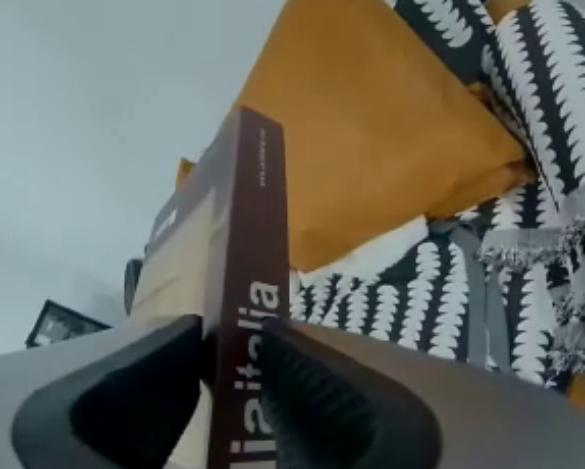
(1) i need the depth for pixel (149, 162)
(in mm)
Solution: That's 918 mm.
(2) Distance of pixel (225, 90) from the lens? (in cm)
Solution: It's about 66.8 cm away.
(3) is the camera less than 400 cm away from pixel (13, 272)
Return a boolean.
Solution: true
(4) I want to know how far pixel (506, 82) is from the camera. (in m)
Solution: Close to 0.384 m.
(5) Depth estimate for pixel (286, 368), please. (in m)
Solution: Looks like 0.105 m.
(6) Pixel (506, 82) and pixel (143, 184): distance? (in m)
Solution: Roughly 1.076 m.
